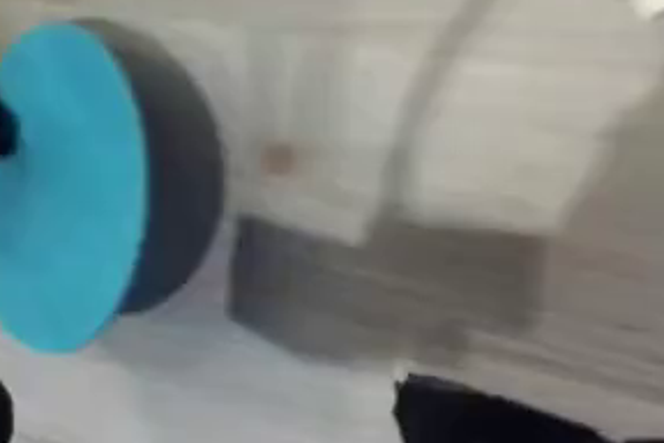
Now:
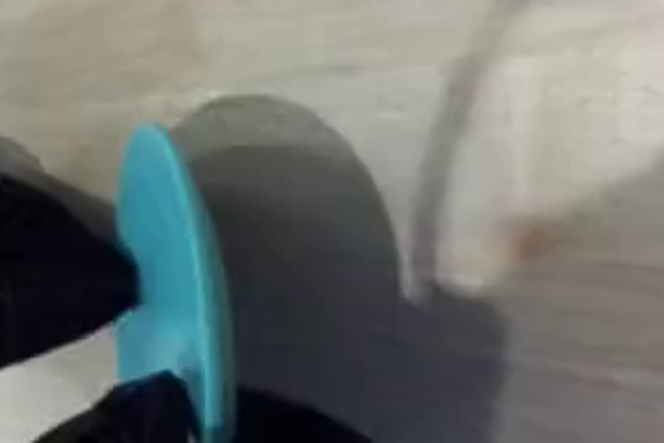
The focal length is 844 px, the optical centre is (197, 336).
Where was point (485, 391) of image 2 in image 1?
[243, 264]
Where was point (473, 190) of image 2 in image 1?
[254, 120]
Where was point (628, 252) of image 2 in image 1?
[342, 181]
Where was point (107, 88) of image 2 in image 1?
out of view
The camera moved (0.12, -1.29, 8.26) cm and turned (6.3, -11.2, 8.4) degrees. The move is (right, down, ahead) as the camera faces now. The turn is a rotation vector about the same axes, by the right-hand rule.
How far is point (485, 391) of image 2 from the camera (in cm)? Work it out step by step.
Match in image 1: (243, 264)
Lens distortion: small
Corrected for the turn = (243, 264) rotated by (-6.3, 11.2, -8.4) degrees = (407, 338)
Disparity in x = 407 − 485 = -78 px
Pixels from centre = 407 − 197 = 210 px
Depth = (focal length × move right − pixels from centre × move ahead) / disparity = (844 × 0.12 − 210 × 8.26) / (-78) = (101.28 − 1734.6) / (-78) = -1633.32 / (-78) = 20.9 cm
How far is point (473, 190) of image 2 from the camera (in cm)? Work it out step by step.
Match in image 1: (254, 120)
Lens distortion: small
Corrected for the turn = (254, 120) rotated by (-6.3, 11.2, -8.4) degrees = (394, 194)
Disparity in x = 394 − 473 = -79 px
Pixels from centre = 394 − 197 = 197 px
Depth = (focal length × move right − pixels from centre × move ahead) / disparity = (844 × 0.12 − 197 × 8.26) / (-79) = (101.28 − 1627.22) / (-79) = -1525.94 / (-79) = 19.3 cm
